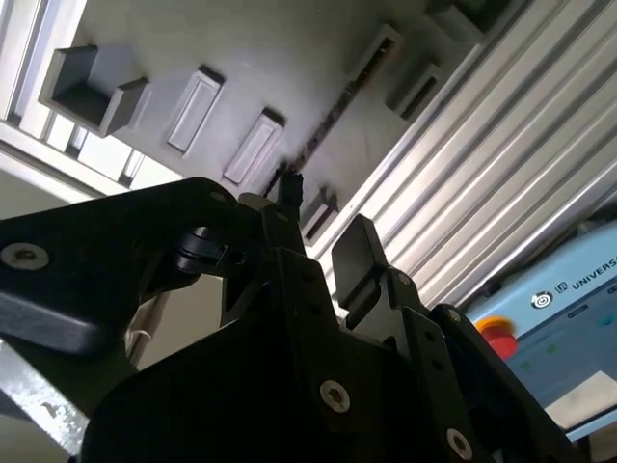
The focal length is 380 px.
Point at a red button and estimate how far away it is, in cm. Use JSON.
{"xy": [497, 335], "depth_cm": 30.5}
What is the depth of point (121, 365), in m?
0.068
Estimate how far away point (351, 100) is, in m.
0.250
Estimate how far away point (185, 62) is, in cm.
23.7
